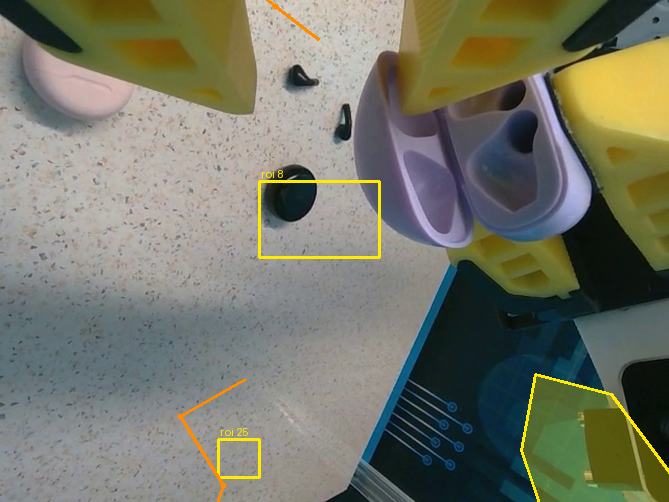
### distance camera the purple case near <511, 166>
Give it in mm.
The camera is 86mm from the purple case near <511, 166>.

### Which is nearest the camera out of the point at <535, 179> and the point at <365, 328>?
The point at <535, 179> is the nearer one.

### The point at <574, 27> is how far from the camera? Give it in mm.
Approximately 58mm.

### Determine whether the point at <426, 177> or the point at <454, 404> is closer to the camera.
It's the point at <426, 177>.

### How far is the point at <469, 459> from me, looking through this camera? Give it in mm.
Somewhere near 720mm.

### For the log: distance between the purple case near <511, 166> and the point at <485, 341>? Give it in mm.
My estimate is 726mm.

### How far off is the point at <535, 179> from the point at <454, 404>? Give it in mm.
Looks like 758mm.

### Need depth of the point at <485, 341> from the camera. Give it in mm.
Its depth is about 744mm.

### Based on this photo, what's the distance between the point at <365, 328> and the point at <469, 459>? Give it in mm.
361mm or so.

